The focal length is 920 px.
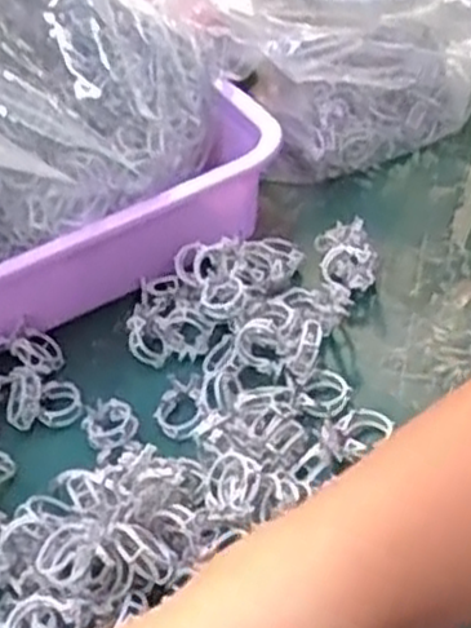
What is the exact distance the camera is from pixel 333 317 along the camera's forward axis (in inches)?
18.80

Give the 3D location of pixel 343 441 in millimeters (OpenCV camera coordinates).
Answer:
(51, 60, 431)

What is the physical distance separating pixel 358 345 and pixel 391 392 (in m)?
0.040

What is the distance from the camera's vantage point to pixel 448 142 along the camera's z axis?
0.606m

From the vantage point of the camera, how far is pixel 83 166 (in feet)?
1.618

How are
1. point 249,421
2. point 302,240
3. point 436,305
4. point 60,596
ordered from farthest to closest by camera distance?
1. point 302,240
2. point 436,305
3. point 249,421
4. point 60,596

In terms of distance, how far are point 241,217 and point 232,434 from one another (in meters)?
0.167

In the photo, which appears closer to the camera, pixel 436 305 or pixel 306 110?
pixel 436 305

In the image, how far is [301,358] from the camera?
1.528 feet

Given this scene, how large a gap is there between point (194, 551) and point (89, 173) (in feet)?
0.700

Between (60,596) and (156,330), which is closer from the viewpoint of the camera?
(60,596)

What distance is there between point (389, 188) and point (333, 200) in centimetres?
3.7

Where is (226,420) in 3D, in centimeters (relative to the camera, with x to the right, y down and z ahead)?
(-0.4, 4.9, 42.5)

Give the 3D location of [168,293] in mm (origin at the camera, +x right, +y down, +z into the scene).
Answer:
(-38, -11, 531)

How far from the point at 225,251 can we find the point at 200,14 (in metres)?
0.186

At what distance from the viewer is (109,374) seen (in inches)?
20.03

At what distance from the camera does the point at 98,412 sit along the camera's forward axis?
1.537 feet

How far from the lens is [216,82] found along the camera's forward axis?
1.858ft

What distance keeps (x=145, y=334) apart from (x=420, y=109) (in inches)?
9.50

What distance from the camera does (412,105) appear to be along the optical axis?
60.4 centimetres

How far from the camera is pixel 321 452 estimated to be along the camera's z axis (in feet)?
1.349

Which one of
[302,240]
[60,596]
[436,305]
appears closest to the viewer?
[60,596]

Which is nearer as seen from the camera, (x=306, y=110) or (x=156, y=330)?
(x=156, y=330)
